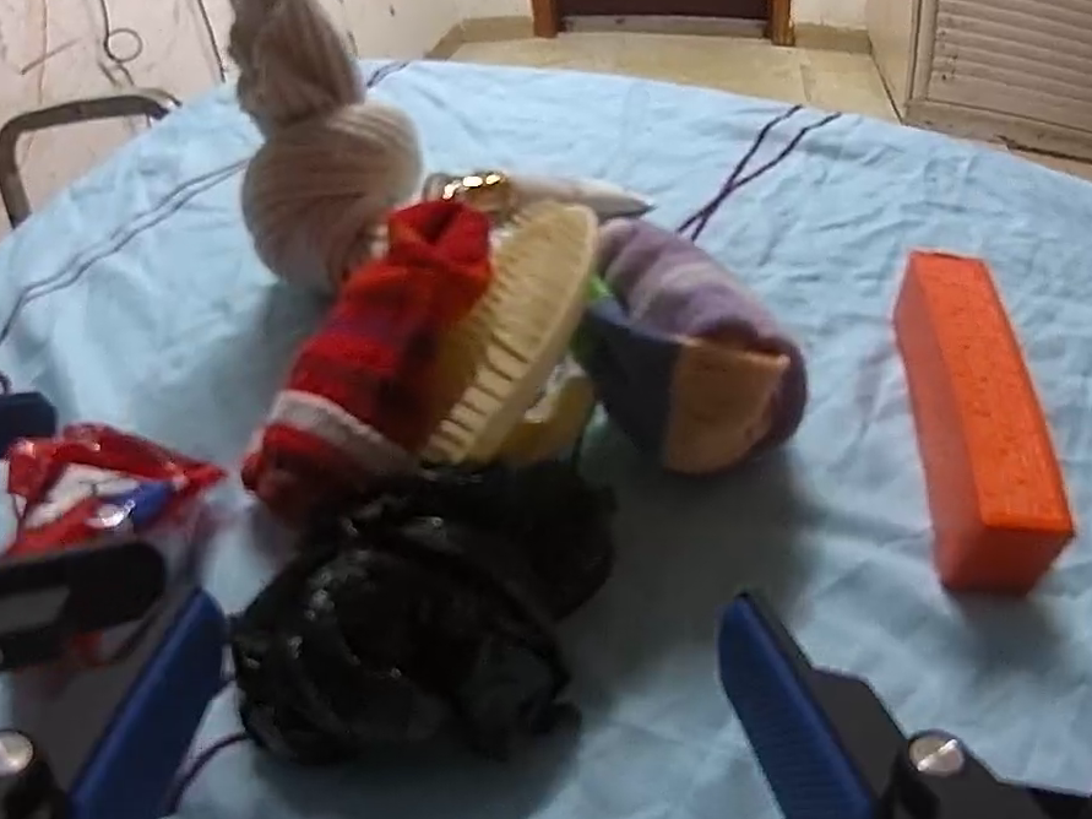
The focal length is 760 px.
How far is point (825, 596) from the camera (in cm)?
13.8
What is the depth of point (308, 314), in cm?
22.9
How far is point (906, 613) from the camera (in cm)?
13.1
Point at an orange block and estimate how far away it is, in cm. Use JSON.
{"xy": [998, 500], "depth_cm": 11.9}
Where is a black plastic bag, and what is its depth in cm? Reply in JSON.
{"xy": [412, 617], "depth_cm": 11.5}
